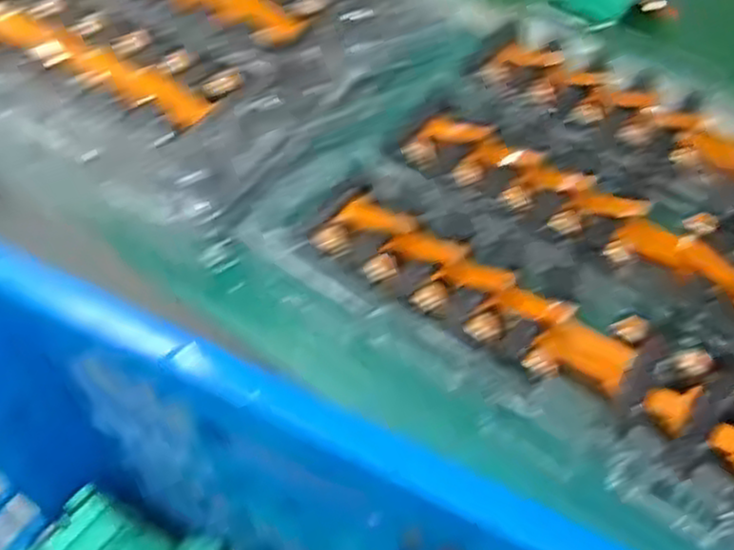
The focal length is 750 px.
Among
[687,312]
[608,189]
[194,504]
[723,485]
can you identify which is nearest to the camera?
[723,485]

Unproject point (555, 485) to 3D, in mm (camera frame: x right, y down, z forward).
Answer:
(96, 107, 362)

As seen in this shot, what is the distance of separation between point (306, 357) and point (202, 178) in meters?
0.12

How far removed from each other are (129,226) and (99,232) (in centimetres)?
2.7

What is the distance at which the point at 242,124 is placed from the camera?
425 mm

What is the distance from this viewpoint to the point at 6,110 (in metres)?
0.45

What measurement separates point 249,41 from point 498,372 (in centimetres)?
24.2

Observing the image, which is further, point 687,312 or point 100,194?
point 100,194

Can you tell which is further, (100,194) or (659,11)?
(659,11)

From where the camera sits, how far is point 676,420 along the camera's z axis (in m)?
0.34

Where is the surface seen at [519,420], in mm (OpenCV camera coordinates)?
(78, 73, 364)

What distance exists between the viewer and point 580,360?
0.36 meters

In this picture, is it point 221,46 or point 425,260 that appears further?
point 221,46

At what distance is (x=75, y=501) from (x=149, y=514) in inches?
2.30

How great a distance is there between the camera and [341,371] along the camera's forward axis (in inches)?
16.50

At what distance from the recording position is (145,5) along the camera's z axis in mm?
484

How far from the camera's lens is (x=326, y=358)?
42.2cm

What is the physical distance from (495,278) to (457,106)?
0.452 ft

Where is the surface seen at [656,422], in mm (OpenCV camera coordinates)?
(138, 70, 337)

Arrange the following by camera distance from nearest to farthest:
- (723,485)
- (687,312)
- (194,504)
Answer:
(723,485) < (687,312) < (194,504)

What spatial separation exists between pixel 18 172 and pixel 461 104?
0.900ft

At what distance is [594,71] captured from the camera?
479 mm

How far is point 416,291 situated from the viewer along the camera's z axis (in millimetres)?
387
